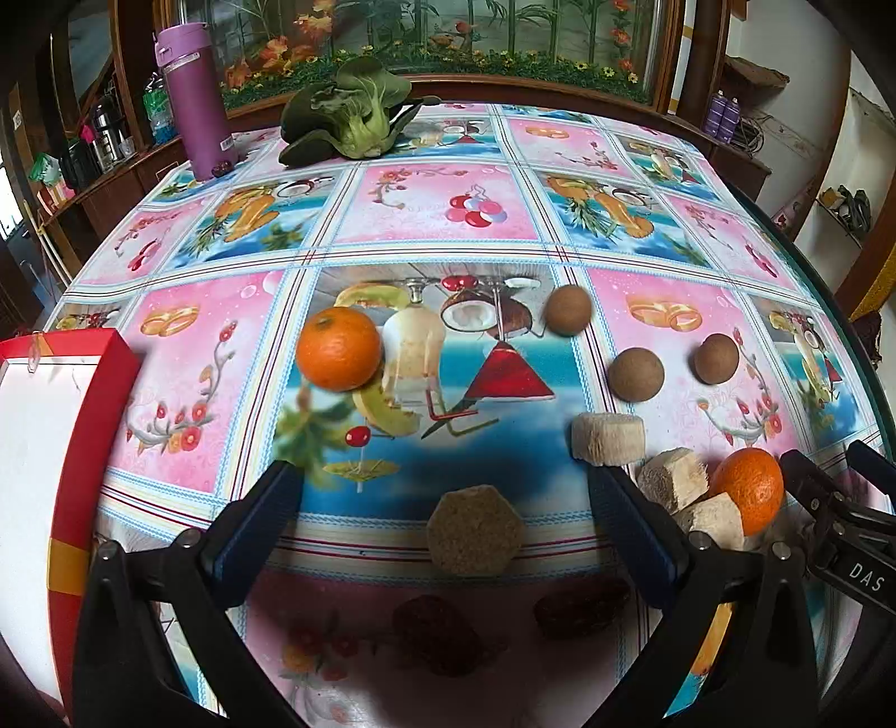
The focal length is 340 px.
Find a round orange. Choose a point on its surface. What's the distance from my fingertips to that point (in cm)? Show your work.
Where the fingertips would meet: at (443, 458), depth ≈ 13.1 cm
Round orange: at (337, 347), depth ≈ 11.2 cm
Ahead = object depth − fingertip depth = 11.2 − 13.1 = -1.9 cm
Right of the fingertips ≈ -3.6 cm
Down from the fingertips ≈ -4.2 cm
Straight-line distance = √(ahead² + right² + down²) = √((-1.9)² + (-3.6)² + (-4.2)²) = 5.8 cm
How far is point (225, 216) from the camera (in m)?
0.220
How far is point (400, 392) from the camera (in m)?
0.129
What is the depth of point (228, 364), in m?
0.136
